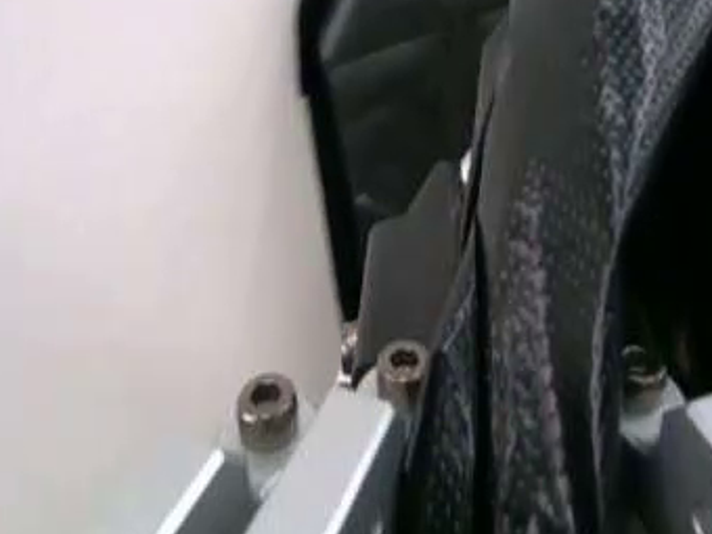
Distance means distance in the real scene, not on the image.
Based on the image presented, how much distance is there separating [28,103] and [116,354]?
0.12 m

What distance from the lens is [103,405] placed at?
0.41 m

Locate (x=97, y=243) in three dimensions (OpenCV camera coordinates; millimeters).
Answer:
(-144, -10, 397)

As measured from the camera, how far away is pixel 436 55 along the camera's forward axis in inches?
16.99

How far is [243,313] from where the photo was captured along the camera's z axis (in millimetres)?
439

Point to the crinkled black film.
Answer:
(551, 329)

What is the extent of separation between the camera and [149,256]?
0.41 meters

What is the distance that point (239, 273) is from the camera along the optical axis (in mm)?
434

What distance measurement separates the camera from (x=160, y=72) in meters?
0.40

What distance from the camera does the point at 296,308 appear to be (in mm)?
453

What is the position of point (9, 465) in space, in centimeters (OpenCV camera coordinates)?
(-18.8, 8.1, 39.7)

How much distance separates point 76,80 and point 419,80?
198 mm

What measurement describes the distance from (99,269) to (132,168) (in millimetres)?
46

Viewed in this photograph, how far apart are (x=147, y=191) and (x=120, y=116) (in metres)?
0.04

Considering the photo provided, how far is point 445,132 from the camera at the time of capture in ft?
1.46
